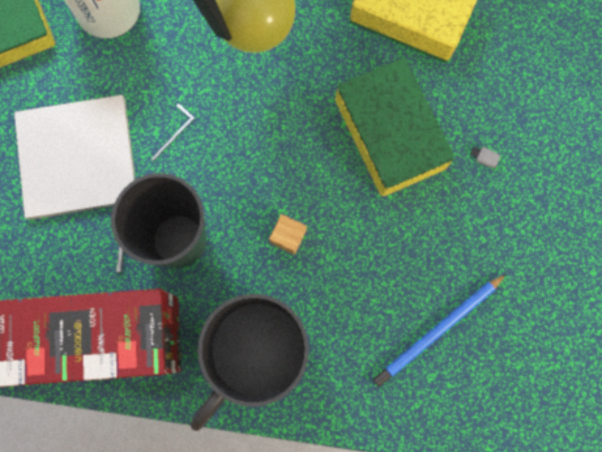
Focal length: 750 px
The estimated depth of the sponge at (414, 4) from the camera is 25.9 in.
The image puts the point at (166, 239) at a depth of 25.8 in.
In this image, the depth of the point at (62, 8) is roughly 27.3 in.
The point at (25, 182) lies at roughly 25.8 in from the camera.
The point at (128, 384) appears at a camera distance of 25.1 in.
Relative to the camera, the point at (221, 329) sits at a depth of 25.3 in.
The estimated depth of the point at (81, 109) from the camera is 26.3 in.
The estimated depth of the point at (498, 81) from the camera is 27.1 in.
